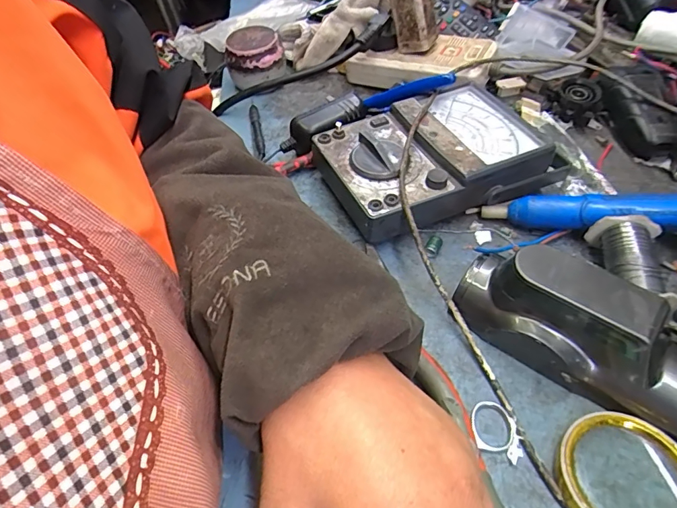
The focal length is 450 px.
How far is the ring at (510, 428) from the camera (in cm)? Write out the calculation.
Edges: (494, 402), (512, 465)
True span ≈ 3.7 cm
Apparent span = sqrt((512 - 494)^2 + (465 - 402)^2) = 66 px
Distance = focal length * true span / apparent span = 450 * 3.7 / 66 = 25.2 cm
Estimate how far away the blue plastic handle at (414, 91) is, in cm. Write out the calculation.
Edges: (362, 105), (455, 75)
True span ≈ 8.8 cm
Apparent span = sqrt((455 - 362)^2 + (105 - 75)^2) = 98 px
Distance = focal length * true span / apparent span = 450 * 8.8 / 98 = 40.4 cm
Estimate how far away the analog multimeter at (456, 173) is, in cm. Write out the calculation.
Edges: (329, 190), (529, 125)
True span ≈ 17.5 cm
Apparent span = sqrt((529 - 329)^2 + (190 - 125)^2) = 210 px
Distance = focal length * true span / apparent span = 450 * 17.5 / 210 = 37.5 cm
